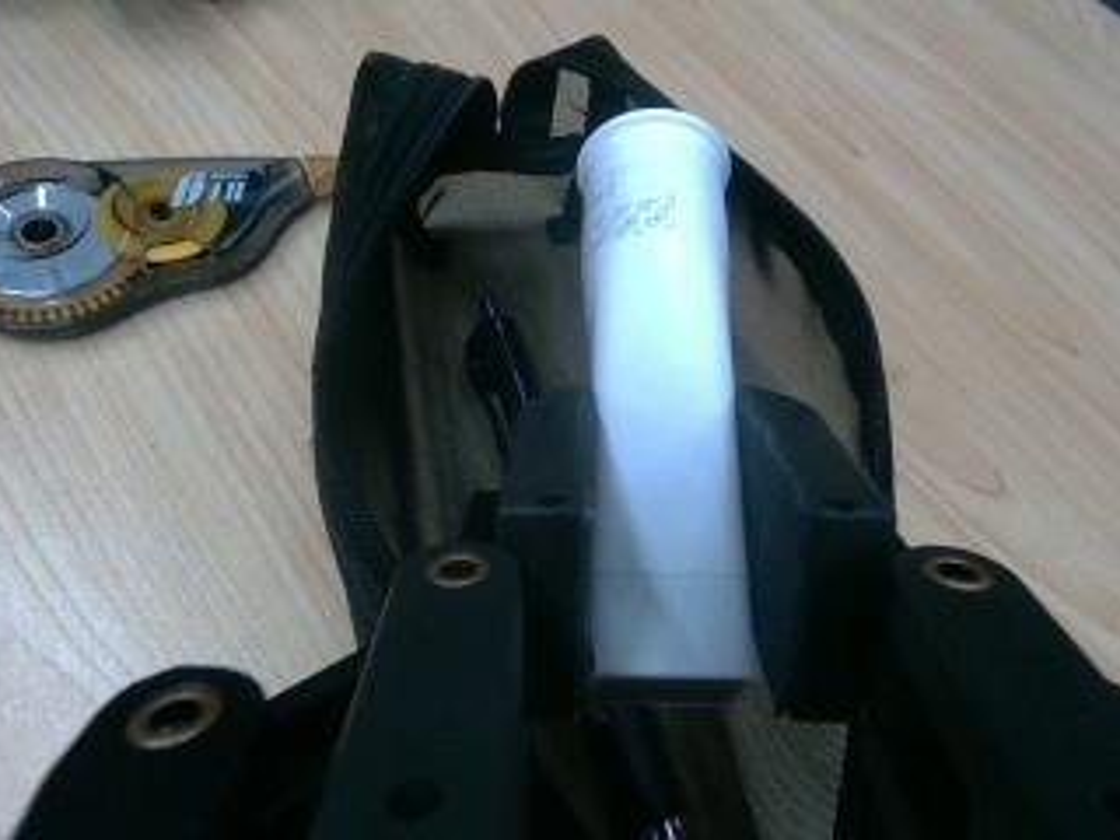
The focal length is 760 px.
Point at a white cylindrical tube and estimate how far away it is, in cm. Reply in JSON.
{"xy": [673, 624], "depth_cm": 9.1}
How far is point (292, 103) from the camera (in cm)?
24.0
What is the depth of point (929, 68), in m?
0.305
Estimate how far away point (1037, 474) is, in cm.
21.6
